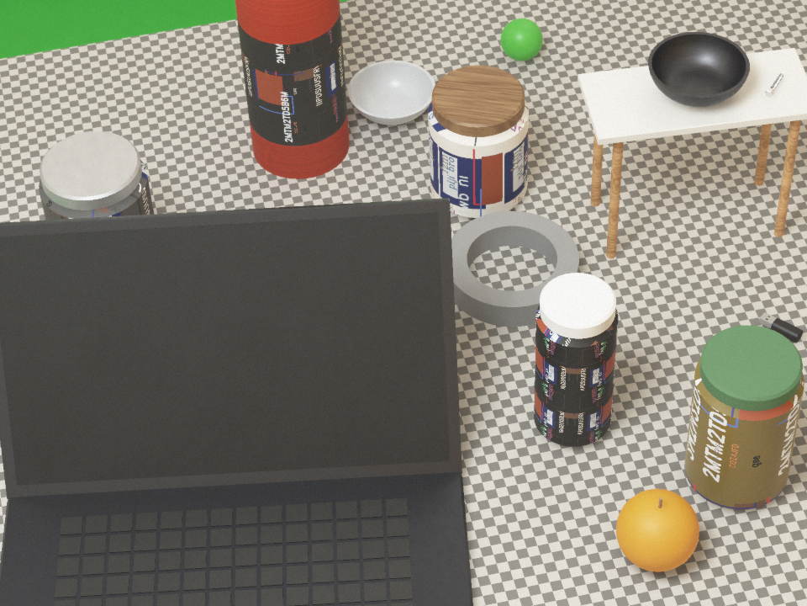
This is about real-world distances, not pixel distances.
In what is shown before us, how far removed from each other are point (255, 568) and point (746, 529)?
14.59 inches

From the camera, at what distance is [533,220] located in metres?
1.703

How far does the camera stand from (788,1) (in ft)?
6.330

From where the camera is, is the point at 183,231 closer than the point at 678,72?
Yes

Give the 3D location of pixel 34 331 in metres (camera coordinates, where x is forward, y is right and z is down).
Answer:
(1.495, -0.277, 0.021)

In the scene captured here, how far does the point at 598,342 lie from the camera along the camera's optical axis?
147.4 centimetres

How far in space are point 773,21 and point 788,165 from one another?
0.303 meters

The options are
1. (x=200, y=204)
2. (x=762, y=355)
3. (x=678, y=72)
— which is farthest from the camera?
(x=200, y=204)

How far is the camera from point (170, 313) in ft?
4.902

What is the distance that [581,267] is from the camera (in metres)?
1.697

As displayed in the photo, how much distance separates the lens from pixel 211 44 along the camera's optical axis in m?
1.913

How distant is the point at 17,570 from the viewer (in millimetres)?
1487

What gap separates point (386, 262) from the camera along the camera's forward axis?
1.487 m

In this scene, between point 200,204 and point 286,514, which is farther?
point 200,204

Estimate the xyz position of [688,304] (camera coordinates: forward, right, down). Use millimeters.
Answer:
(1664, 238, 1)

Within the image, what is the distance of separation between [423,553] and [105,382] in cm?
27.2

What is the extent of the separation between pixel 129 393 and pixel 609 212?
434 millimetres
